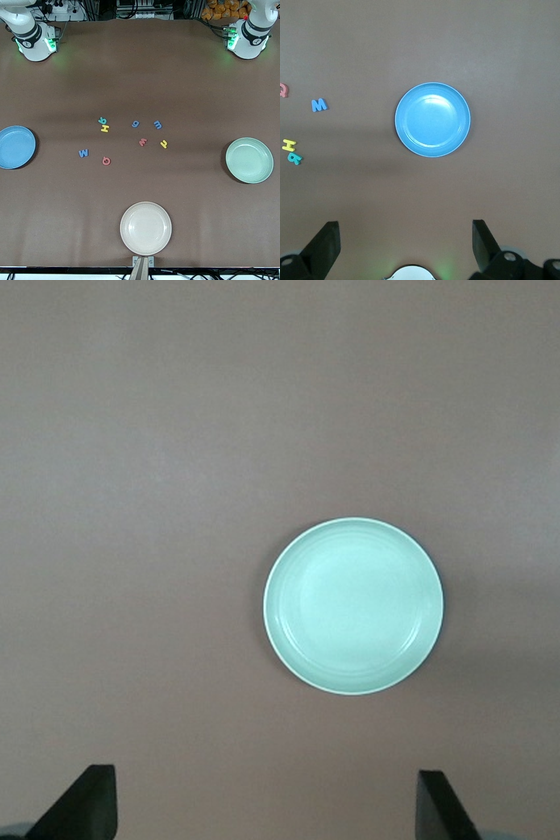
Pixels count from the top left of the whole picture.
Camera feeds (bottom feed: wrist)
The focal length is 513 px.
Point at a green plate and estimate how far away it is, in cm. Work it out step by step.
Position in the image: (355, 606)
Edge pixels: (289, 669), (416, 542)
Apparent size = √((416 - 289)² + (669 - 542)²) = 180 px
True size ≈ 20.0 cm
Depth = focal length × true size / apparent size = 513 × 20.0 / 180 = 57.0 cm
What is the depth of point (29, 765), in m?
0.622
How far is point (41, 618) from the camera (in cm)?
59.7
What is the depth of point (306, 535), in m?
0.565
